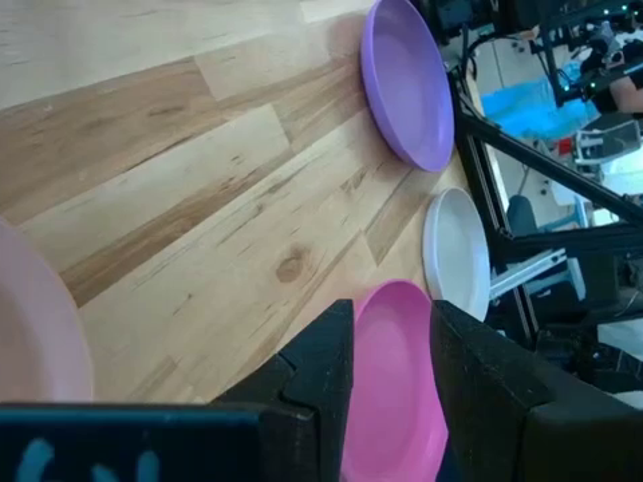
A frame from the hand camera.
Q1. What's the depth to pixel x=229, y=371?
(A) 26.9 centimeters
(B) 12.5 centimeters
(C) 5.8 centimeters
(D) 58.0 centimeters
A1. (A)

Q2. How far off is pixel x=373, y=312 from whoever took this picture?
(A) 39.5 centimeters
(B) 7.8 centimeters
(C) 13.4 centimeters
(D) 23.0 centimeters
A2. (A)

Q3. How far does pixel x=544, y=281 lie from the point of view of this shot?
(A) 92.5 centimeters
(B) 194.2 centimeters
A3. (B)

Q4. What is the depth value of pixel x=363, y=208?
(A) 160.3 centimeters
(B) 317.1 centimeters
(C) 40.9 centimeters
(D) 81.0 centimeters
A4. (C)

Q5. Which is nearer in depth, pixel x=304, y=367 or pixel x=154, y=56?
(A) pixel x=304, y=367
(B) pixel x=154, y=56
A5. (A)

Q6. Along the viewing direction, how far away is pixel x=326, y=271?
(A) 53.9 centimeters
(B) 35.4 centimeters
A6. (B)

